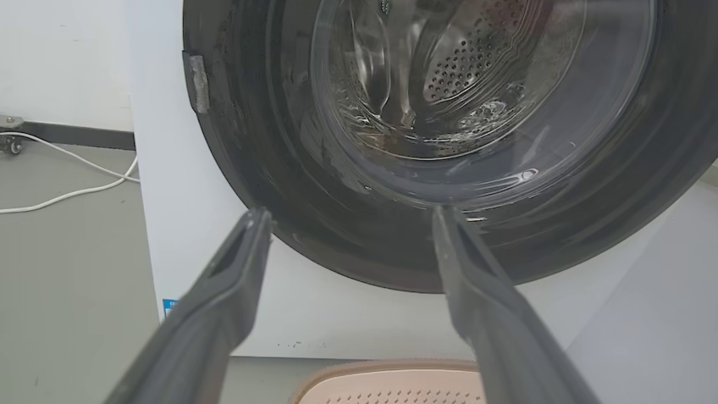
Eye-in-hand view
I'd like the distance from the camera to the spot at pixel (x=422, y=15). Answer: 38.4 cm
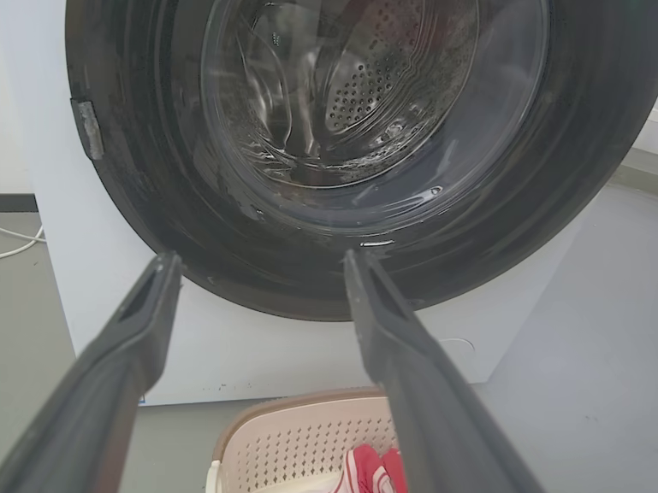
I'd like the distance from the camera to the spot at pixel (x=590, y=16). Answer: 36.3 cm
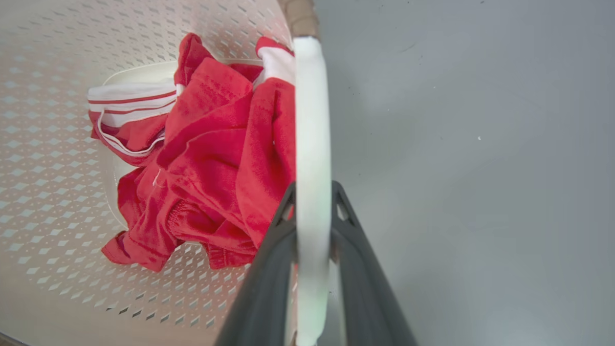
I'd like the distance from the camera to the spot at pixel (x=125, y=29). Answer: 23.3 cm
